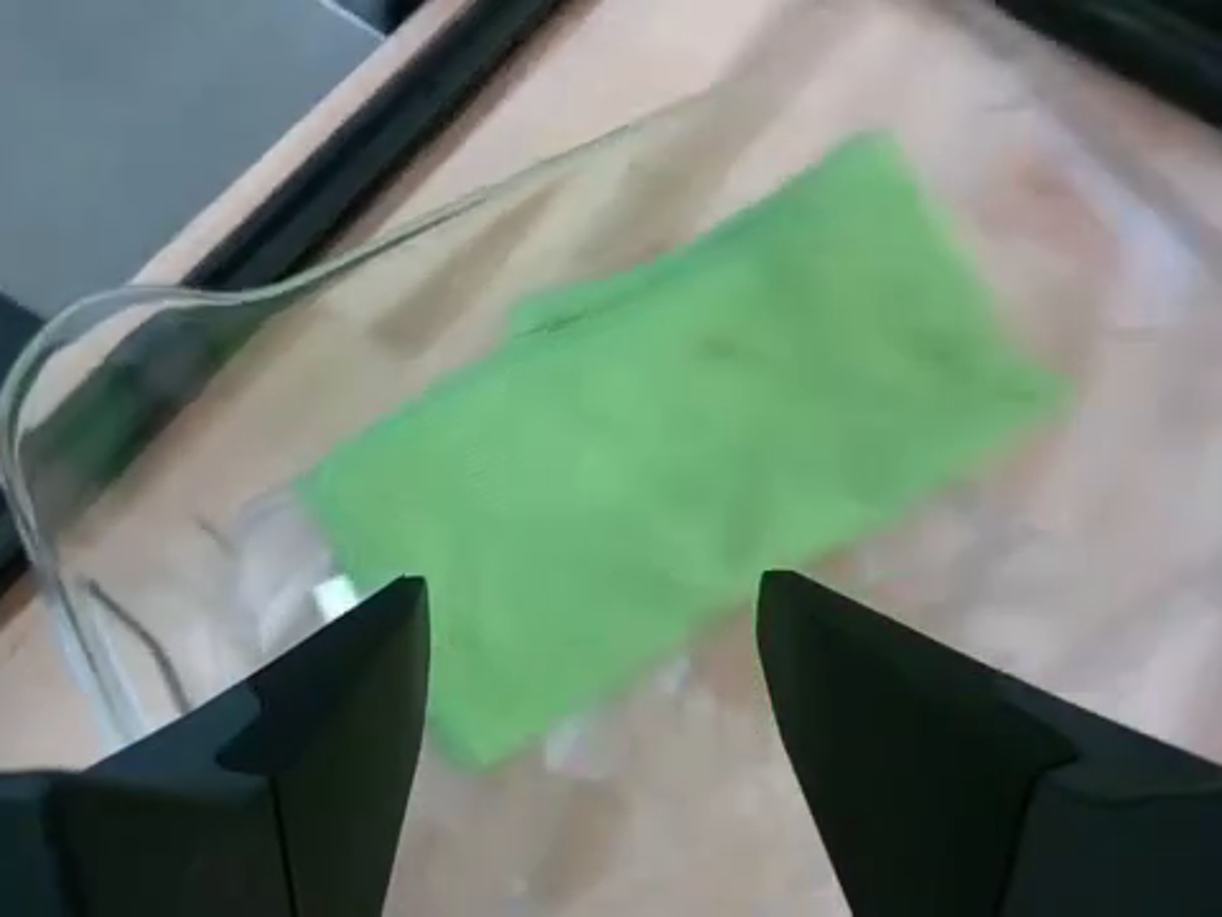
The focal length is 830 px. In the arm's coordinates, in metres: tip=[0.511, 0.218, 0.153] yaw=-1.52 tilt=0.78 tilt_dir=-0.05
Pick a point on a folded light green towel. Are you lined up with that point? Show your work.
Folded light green towel: at (686, 447)
Where the gripper would land if lowered straight down: (505, 731)
Error right in the picture ≈ 0.058 m
Error up in the picture ≈ 0.088 m
Picture right, in the arm's axes = (cos(yaw), sin(yaw)) = (cos(-1.52), sin(-1.52)) = (0.051, -0.999)
Picture up, in the arm's axes = (-sin(yaw), cos(yaw)) = (0.999, 0.051)
Move = error right · picture right + error up · picture up = 0.058 · (0.051, -0.999) + 0.088 · (0.999, 0.051) = (0.091, -0.053) m
New position = tip + move = (0.511, 0.218) + (0.091, -0.053) = (0.602, 0.165) m
Distance to move = √(0.091² + (-0.053)²) = 0.105 m
Lined up (within 0.02 m)? 0.105 ≥ 0.02, so no
